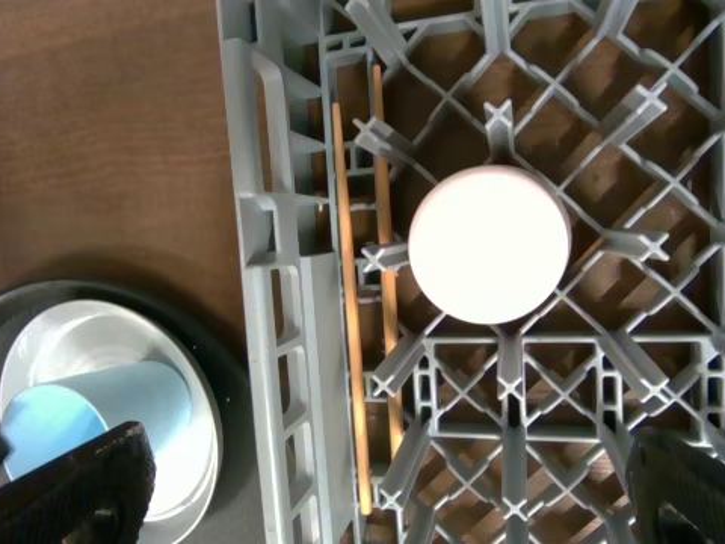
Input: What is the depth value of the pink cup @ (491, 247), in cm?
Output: It's about 17.4 cm away.
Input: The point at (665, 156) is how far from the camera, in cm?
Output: Its depth is about 24.5 cm.
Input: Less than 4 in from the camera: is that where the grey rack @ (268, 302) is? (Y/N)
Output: N
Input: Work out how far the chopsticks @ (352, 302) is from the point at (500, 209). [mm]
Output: Approximately 131 mm.
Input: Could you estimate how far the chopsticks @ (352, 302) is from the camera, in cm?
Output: Its depth is about 28.3 cm.
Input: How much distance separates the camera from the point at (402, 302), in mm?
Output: The camera is 293 mm from the point at (402, 302).
